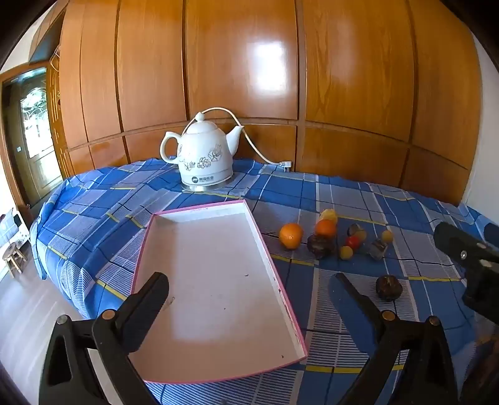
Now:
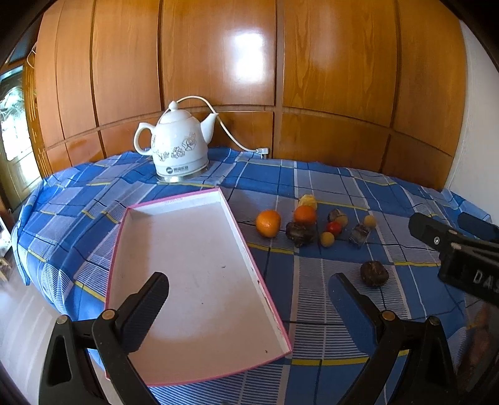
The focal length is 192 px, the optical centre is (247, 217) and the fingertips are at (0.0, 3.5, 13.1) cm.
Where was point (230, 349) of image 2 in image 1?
[248, 352]
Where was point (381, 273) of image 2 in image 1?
[395, 287]
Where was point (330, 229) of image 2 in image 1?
[349, 243]
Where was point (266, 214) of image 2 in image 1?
[288, 226]
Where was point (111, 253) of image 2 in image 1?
[136, 256]
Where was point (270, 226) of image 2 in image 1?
[292, 238]
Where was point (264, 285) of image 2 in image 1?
[284, 294]
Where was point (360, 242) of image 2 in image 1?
[377, 256]
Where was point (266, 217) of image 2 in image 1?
[289, 229]
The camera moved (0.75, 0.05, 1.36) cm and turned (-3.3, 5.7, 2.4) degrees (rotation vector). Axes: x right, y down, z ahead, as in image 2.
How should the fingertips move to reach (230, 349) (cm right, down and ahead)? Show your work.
Same point in image 1: (248, 352)
Lens distortion: too large to triangulate
Depth by eye: about 16.4 cm
Right of the camera: about -1.8 cm
Down from the camera: about 13.6 cm
Offset = (right, down, depth) - fingertips = (-1.8, 13.6, 16.4) - (0.0, 3.5, 13.1) = (-1.8, 10.1, 3.3) cm
Between the fingers? no
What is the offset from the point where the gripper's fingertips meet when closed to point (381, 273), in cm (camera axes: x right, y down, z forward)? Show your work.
Same point in image 1: (395, 287)
Lens distortion: too large to triangulate
Depth by eye: about 21.1 cm
Right of the camera: about 18.6 cm
Down from the camera: about 7.8 cm
Offset = (right, down, depth) - fingertips = (18.6, 7.8, 21.1) - (0.0, 3.5, 13.1) = (18.6, 4.3, 8.0) cm
Between the fingers? no
